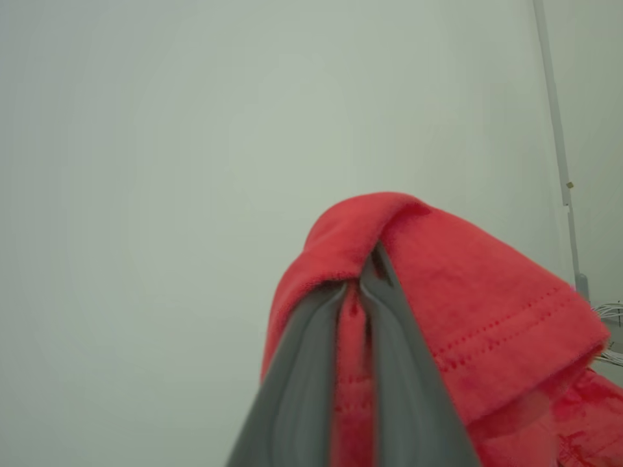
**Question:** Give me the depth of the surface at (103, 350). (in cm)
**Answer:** ~39.0 cm

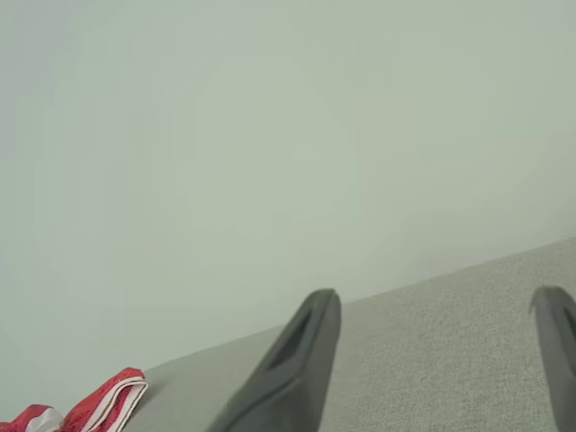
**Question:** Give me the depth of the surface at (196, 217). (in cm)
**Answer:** ~72.8 cm

